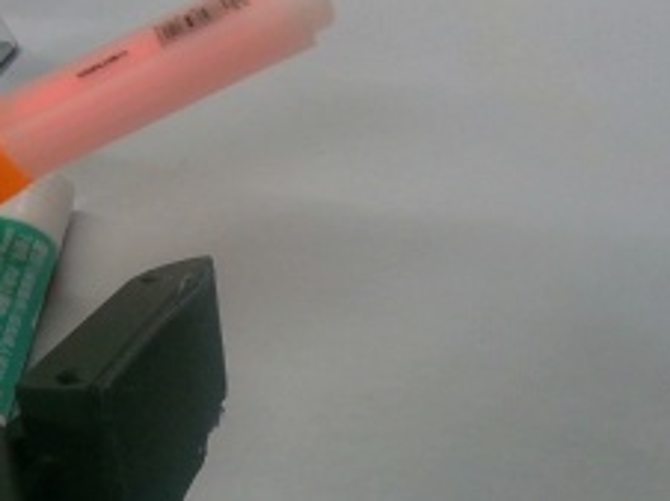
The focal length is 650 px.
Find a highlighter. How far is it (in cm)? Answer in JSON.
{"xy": [31, 128], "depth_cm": 14.6}
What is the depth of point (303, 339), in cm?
18.3
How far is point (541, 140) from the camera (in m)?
0.220
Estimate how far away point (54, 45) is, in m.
0.280
